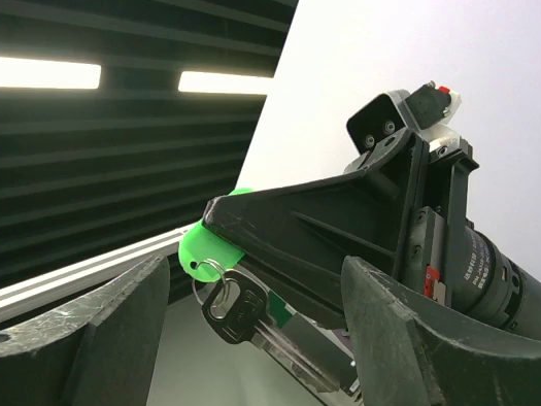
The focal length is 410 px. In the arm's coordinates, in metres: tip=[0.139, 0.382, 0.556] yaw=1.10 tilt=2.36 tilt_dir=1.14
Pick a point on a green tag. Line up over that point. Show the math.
Green tag: pixel (200, 245)
Where the gripper would land: (255, 261)
Offset right in the image ~ -0.010 m
Offset up in the image ~ -0.002 m
Image right, in the arm's axes = (cos(yaw), sin(yaw)) = (cos(1.10), sin(1.10)) = (0.454, 0.891)
Image up, in the arm's axes = (-sin(yaw), cos(yaw)) = (-0.891, 0.454)
Move = offset right * image right + offset up * image up = -0.010 * (0.454, 0.891) + (-0.002) * (-0.891, 0.454) = (-0.003, -0.010) m
Target = tip + move = (0.139, 0.382) + (-0.003, -0.010) = (0.136, 0.372) m
Distance to move = sqrt((-0.003)**2 + (-0.010)**2) = 0.010 m
Lined up before the move (within 0.02 m)? 0.010 < 0.02, so yes
